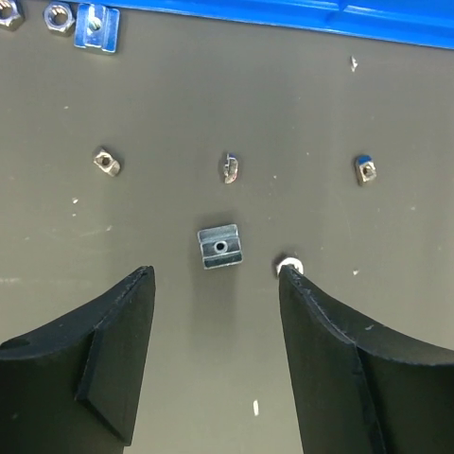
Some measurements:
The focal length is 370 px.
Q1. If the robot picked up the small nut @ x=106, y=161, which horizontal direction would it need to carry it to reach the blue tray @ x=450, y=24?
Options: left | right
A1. right

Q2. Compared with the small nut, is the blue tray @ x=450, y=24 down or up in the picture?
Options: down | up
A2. up

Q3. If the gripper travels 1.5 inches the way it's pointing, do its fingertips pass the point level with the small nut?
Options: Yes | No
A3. No

